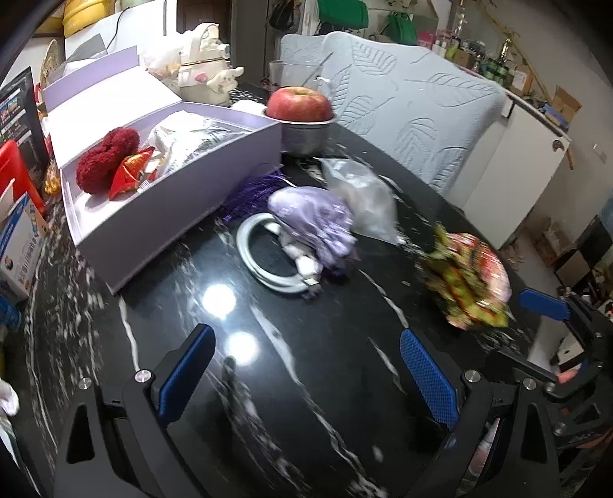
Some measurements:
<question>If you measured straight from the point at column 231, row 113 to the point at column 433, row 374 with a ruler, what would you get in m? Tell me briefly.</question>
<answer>~0.318m</answer>
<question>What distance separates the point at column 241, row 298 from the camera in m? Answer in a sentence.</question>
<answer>It's about 0.157m away.</answer>
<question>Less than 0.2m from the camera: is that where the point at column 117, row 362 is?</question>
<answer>Yes</answer>
